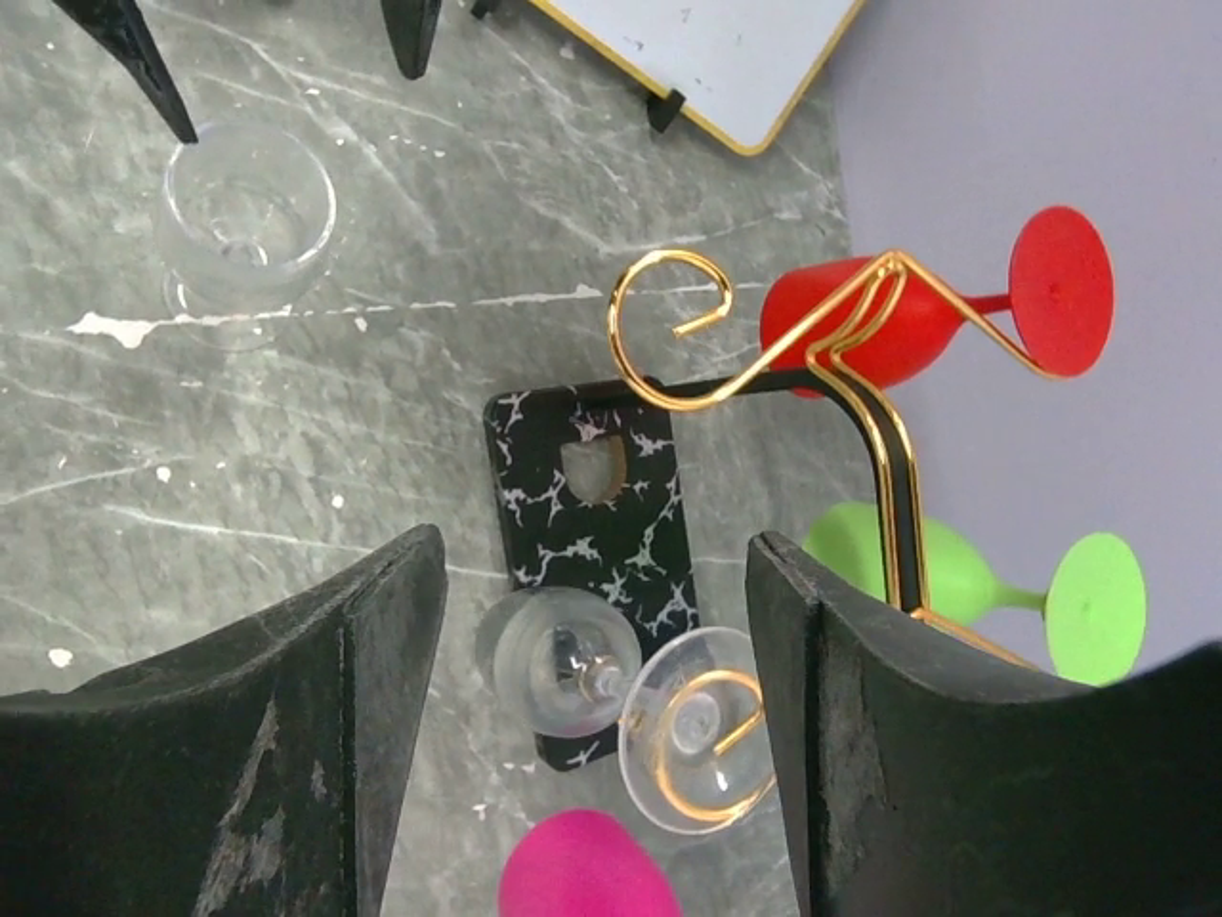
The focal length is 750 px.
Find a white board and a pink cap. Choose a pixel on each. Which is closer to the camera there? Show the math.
White board: pixel (739, 58), depth ≈ 56.2 cm
Pink cap: pixel (575, 868), depth ≈ 36.3 cm
Compare the depths: 36.3 < 56.2
Closer: pink cap
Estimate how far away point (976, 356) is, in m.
0.605
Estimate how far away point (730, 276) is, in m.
0.621
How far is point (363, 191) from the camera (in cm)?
47.5
